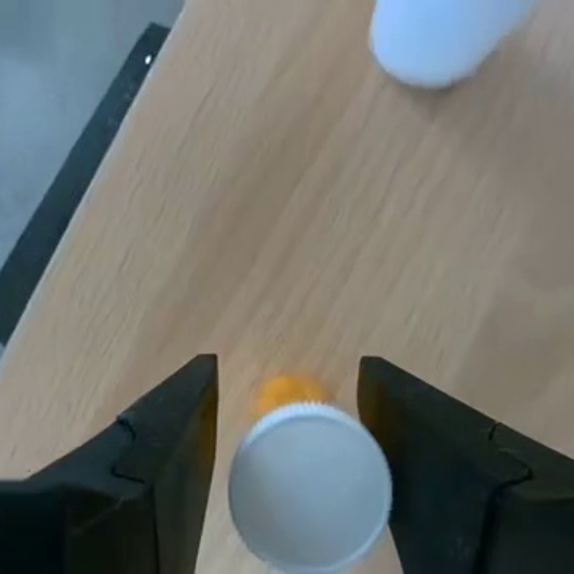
From where this photo was taken, how far away is the white cap? Answer in a sentence.
=> From the viewpoint of this photo, the white cap is 7.8 cm away.
